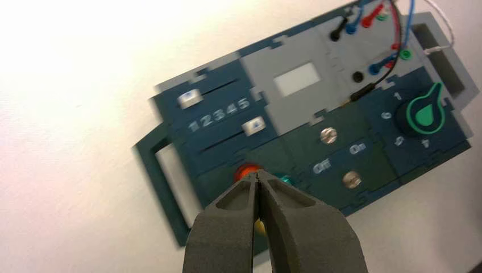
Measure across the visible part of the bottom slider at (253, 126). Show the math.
Physical size ~ 2.4 cm
Opposite edges: (244, 131), (263, 121)
Size in pixels = sqrt((263 - 244)**2 + (131 - 121)**2) = 21 px
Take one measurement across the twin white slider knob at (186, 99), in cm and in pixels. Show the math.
Physical size ~ 2.4 cm
Opposite edges: (179, 103), (200, 94)
Size in pixels = sqrt((200 - 179)**2 + (103 - 94)**2) = 23 px
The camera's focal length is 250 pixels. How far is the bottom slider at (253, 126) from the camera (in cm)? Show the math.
Distance = focal length * physical size / size in pixels = 250 * 2.4 / 21 = 28.6 cm
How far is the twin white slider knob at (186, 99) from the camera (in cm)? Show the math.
Distance = focal length * physical size / size in pixels = 250 * 2.4 / 23 = 26.1 cm
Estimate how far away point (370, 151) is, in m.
0.27
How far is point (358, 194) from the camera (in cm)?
26.6
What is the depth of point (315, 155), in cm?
26.9
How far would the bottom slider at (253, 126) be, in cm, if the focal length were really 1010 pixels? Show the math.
Distance = focal length * physical size / size in pixels = 1010 * 2.4 / 21 = 115.4 cm
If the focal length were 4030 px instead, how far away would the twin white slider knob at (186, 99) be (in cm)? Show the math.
Distance = focal length * physical size / size in pixels = 4030 * 2.4 / 23 = 420.5 cm
